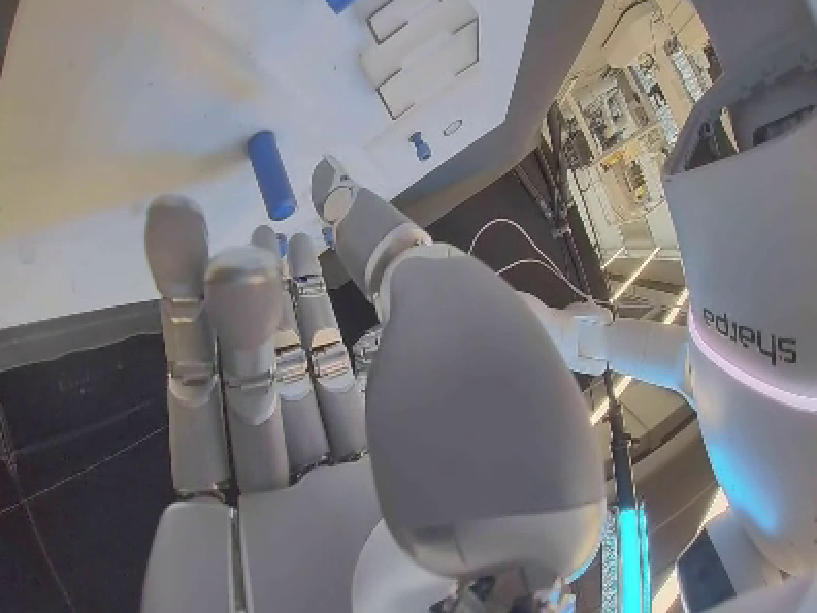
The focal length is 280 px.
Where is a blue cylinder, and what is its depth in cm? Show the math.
Location: (263, 149)
Edge pixels: (258, 132), (284, 217)
Size in the image = sqrt((284 - 258)^2 + (217 - 132)^2) = 89 px
Actual size ≈ 4.4 cm
Depth = focal length * actual size / size in the image = 280 * 4.4 / 89 = 13.8 cm
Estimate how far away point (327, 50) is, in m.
0.121
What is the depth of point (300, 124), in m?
0.161
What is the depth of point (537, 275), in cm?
70.7
